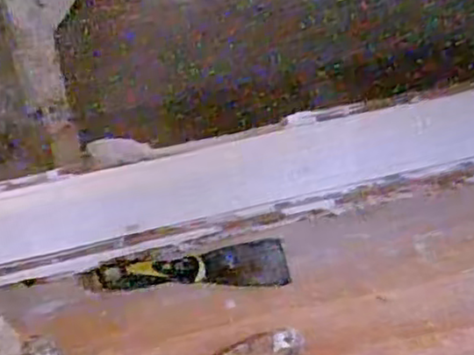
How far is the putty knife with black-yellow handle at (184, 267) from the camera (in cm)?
71.1
